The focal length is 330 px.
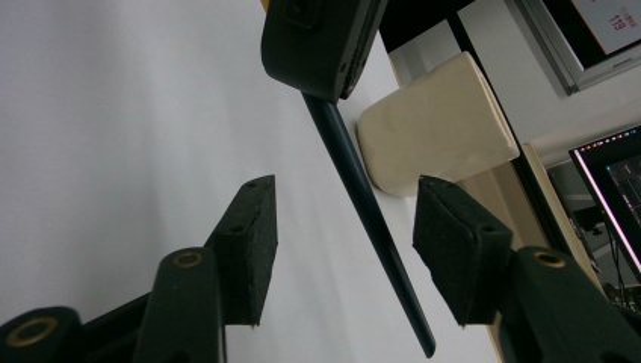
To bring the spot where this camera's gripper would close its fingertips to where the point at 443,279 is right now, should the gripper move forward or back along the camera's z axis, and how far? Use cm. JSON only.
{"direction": "back", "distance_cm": 2.7}

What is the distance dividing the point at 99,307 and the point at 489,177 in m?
1.49

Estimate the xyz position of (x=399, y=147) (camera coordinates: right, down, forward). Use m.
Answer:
(0.064, -0.027, 0.265)

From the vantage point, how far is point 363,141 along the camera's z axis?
0.29 m

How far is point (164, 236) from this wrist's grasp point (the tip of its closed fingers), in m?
0.07

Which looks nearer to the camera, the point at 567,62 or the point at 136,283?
the point at 136,283

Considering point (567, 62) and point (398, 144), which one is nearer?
point (398, 144)

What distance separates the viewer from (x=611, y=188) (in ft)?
4.64

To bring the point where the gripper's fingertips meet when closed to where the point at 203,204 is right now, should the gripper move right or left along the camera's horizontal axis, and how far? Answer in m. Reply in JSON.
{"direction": "left", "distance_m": 0.059}

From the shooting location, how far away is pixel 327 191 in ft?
0.73

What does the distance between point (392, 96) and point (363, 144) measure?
47mm

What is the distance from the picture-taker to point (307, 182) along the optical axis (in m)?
0.21

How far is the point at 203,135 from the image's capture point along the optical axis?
157 millimetres

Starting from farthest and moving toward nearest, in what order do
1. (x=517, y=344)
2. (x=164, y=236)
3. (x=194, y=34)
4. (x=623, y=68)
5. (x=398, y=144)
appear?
(x=623, y=68)
(x=398, y=144)
(x=194, y=34)
(x=164, y=236)
(x=517, y=344)

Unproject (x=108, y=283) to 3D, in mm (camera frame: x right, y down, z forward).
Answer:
(-66, 32, 102)

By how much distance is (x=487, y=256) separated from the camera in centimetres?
7.1

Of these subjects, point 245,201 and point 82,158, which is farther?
point 82,158

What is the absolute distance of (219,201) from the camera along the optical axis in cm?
14.9

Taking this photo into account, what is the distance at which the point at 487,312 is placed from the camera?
7.5cm

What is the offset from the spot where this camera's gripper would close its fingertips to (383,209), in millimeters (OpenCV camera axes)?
(46, 18, 171)

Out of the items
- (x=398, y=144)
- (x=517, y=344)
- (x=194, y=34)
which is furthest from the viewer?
(x=398, y=144)

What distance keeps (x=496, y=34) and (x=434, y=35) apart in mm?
276

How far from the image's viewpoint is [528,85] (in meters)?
1.28

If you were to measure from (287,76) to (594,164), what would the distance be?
1.85 meters

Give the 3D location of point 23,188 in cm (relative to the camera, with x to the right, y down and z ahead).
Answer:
(-8.7, 0.2, 9.5)

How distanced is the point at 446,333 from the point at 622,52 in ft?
4.62

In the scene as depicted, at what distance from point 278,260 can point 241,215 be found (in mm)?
95
